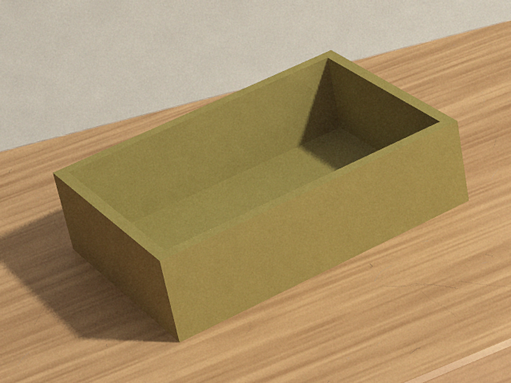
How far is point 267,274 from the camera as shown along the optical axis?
33.12 inches

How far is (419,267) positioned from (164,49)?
0.926 feet

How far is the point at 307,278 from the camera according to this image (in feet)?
2.801

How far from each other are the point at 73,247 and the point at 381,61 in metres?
0.208

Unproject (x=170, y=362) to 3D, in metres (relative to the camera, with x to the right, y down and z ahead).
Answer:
(-0.036, 0.072, 0.819)

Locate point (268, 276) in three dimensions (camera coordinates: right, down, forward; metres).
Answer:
(0.006, 0.037, 0.842)

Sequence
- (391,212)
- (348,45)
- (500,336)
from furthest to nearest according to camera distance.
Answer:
(348,45)
(391,212)
(500,336)

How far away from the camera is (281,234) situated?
0.837m

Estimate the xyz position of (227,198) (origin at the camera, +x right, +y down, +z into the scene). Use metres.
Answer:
(-0.013, 0.003, 0.920)

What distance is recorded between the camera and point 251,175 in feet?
3.065

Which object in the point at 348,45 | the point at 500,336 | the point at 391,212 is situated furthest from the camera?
the point at 348,45

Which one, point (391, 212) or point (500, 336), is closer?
point (500, 336)

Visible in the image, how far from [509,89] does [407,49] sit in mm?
77

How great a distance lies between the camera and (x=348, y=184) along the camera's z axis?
2.776 ft

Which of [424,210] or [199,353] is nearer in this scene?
[199,353]

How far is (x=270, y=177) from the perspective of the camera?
3.050 ft

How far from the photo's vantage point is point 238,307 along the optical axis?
0.840 metres

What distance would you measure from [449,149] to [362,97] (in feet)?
0.236

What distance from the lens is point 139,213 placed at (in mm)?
917

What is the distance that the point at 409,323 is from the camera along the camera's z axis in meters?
0.812

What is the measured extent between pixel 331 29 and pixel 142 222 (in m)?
0.201
